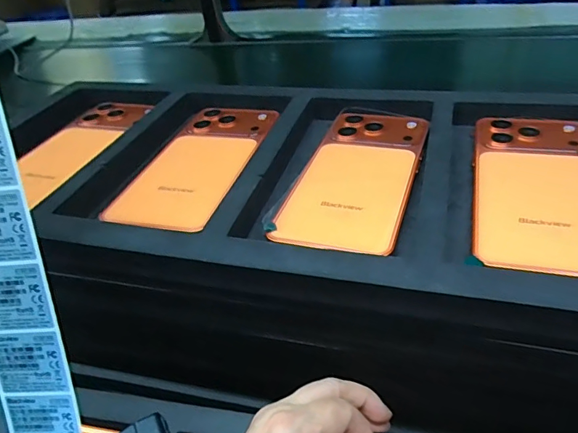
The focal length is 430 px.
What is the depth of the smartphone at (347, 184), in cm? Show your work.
Edge pixels: (367, 113), (325, 250)
True span parallel to the image plane: about 9.7 cm
Apparent span = sqrt((367 - 325)^2 + (250 - 113)^2) = 143 px
Distance = focal length * true span / apparent span = 430 * 9.7 / 143 = 29.2 cm
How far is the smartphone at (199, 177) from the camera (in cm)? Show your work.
Edge pixels: (99, 218), (278, 113)
True span parallel to the image plane: about 15.5 cm
Apparent span = sqrt((278 - 99)^2 + (218 - 113)^2) = 208 px
Distance = focal length * true span / apparent span = 430 * 15.5 / 208 = 32.0 cm
